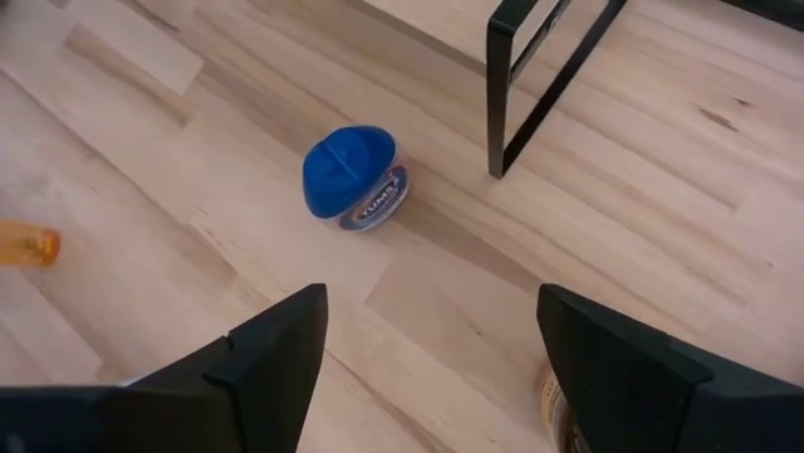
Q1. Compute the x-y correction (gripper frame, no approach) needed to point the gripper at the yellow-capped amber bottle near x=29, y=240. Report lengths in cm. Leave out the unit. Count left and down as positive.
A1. (+35.1, +8.6)

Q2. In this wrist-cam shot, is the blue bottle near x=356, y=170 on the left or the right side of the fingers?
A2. left

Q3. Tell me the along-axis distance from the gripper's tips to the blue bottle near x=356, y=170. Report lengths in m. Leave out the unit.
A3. 0.147

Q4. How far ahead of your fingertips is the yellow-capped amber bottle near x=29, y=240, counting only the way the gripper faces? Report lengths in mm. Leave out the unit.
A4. 247

